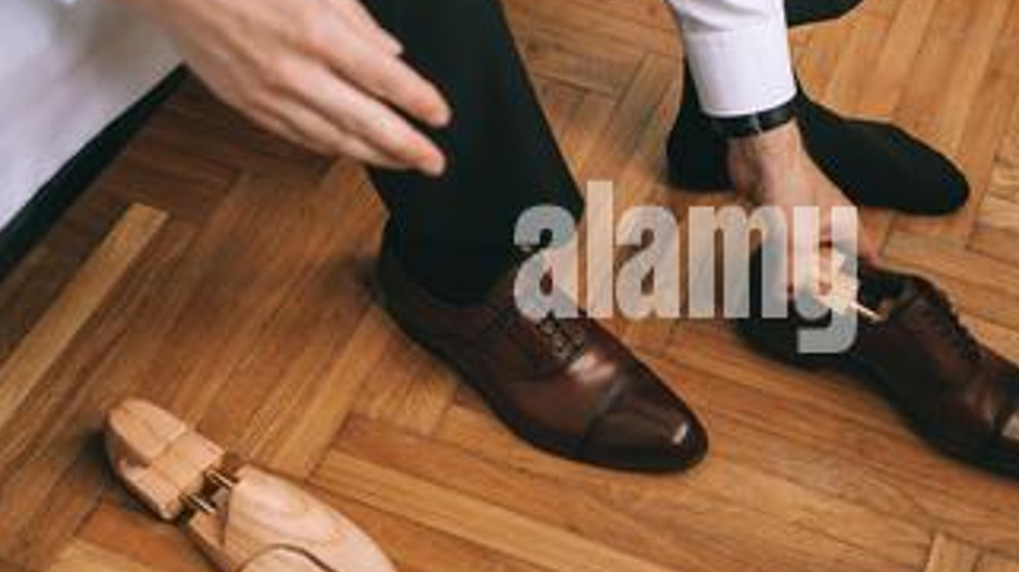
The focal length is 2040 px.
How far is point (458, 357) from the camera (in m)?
1.511
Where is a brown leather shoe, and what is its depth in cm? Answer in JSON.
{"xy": [944, 379], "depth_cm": 148.0}
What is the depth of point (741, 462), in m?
1.510
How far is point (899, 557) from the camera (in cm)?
146.8
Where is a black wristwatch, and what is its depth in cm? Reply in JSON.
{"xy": [757, 122], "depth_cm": 143.6}
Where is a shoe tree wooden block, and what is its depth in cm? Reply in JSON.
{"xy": [258, 529], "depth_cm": 139.7}
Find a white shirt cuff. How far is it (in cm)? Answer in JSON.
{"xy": [741, 68], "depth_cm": 141.5}
